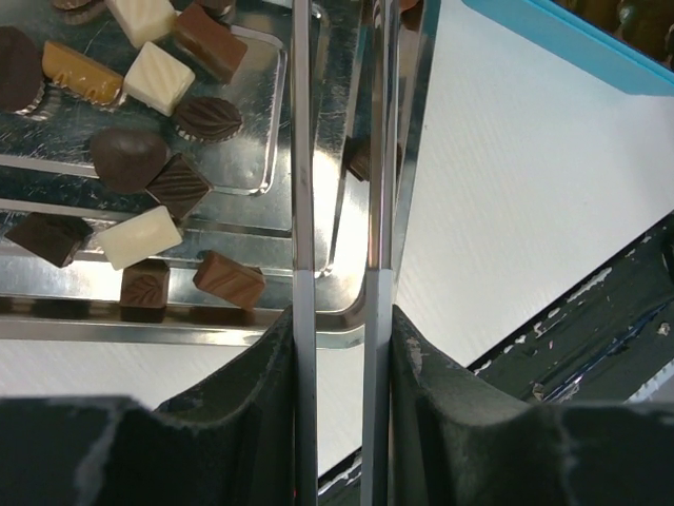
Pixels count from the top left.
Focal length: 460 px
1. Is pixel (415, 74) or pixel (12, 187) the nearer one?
Pixel (12, 187) is closest.
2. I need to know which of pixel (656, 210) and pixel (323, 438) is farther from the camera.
The more distant is pixel (656, 210).
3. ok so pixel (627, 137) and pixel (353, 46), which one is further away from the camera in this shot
Pixel (627, 137) is more distant.
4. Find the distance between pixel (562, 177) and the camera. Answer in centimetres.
It's 32.3 centimeters away.
